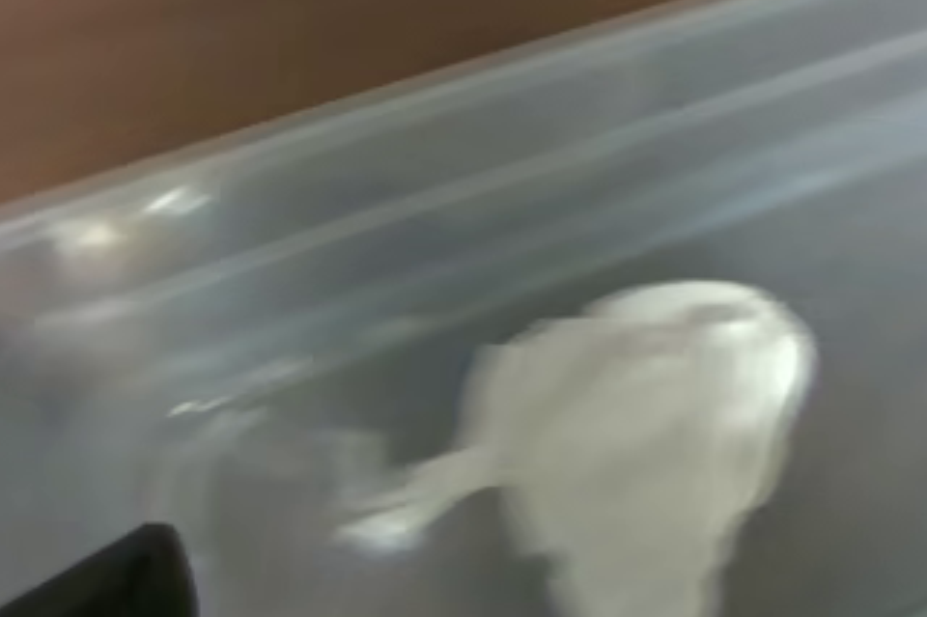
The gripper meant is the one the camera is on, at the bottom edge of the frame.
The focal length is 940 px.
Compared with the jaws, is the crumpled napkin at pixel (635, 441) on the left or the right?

Right.

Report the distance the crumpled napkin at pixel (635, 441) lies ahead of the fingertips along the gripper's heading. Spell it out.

Five inches.

